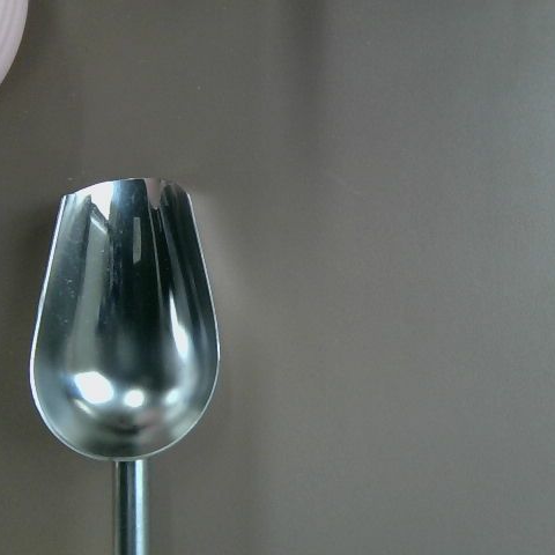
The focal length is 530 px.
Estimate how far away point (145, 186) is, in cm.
29.0
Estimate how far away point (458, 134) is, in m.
0.288
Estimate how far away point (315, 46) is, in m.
0.289
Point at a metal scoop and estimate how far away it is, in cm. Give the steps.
Position in the image: (123, 361)
Endpoints: (33, 349), (215, 379)
Size in the image = sqrt((215 - 33)^2 + (379 - 349)^2) = 184 px
True size ≈ 9.4 cm
Depth = focal length * true size / size in the image = 530 * 9.4 / 184 = 27.1 cm
